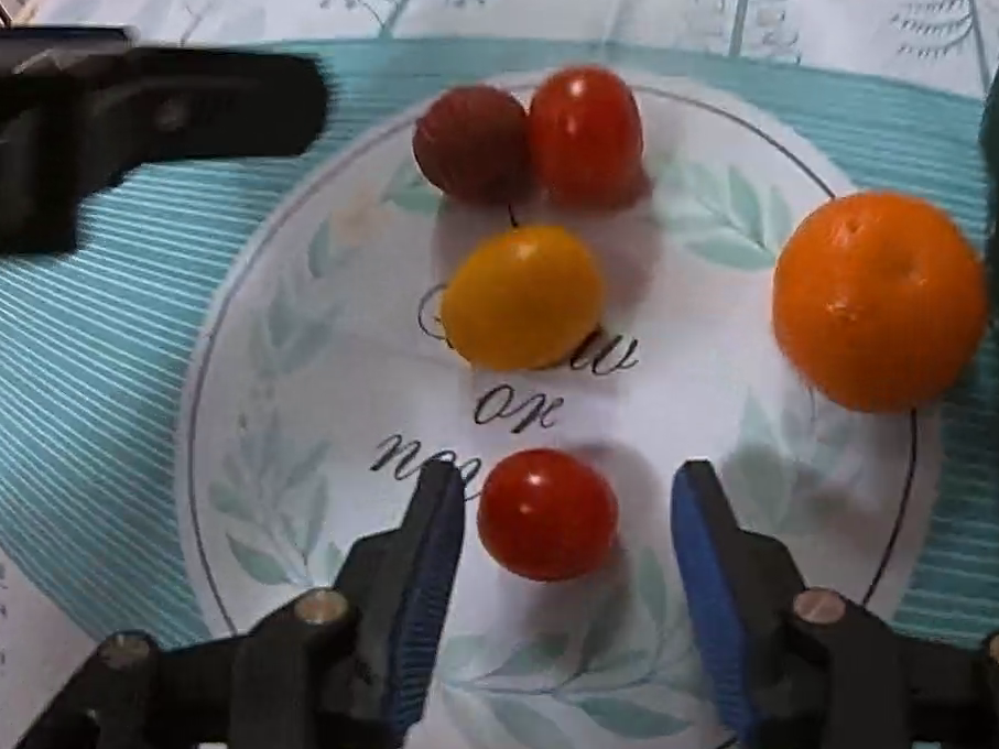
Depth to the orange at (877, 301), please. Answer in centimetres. Approx. 11.3 cm.
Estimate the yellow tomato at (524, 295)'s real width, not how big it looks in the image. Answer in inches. Approx. 1.4 in.
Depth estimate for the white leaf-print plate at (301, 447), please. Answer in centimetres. Approx. 16.2 cm.
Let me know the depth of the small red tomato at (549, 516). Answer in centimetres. Approx. 12.1 cm.
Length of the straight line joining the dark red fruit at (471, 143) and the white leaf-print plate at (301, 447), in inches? Approx. 3.5 in.
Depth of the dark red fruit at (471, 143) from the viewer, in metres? Approx. 0.159 m.
